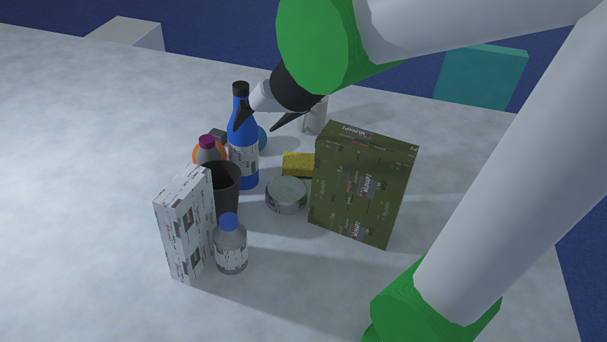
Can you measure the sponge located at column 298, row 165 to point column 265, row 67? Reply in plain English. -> 1853 millimetres
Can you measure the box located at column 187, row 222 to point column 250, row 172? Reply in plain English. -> 247 millimetres
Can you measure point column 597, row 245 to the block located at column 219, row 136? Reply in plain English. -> 1611 millimetres
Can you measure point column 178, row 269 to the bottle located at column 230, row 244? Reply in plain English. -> 95 millimetres
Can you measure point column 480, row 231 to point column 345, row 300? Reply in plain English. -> 386 millimetres
